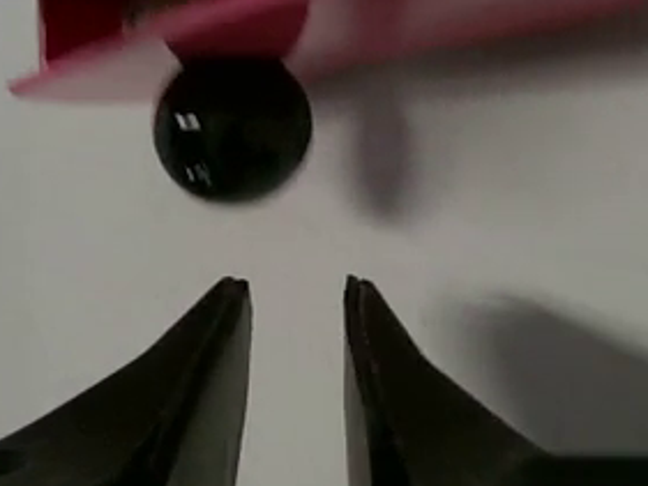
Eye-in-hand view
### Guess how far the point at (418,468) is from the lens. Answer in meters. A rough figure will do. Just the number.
0.08

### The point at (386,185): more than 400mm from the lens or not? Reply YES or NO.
NO

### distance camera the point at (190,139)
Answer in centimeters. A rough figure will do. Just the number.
16

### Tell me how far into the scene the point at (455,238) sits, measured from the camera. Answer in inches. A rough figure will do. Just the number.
7

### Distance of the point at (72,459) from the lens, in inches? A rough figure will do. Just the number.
3

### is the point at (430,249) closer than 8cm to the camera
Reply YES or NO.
NO

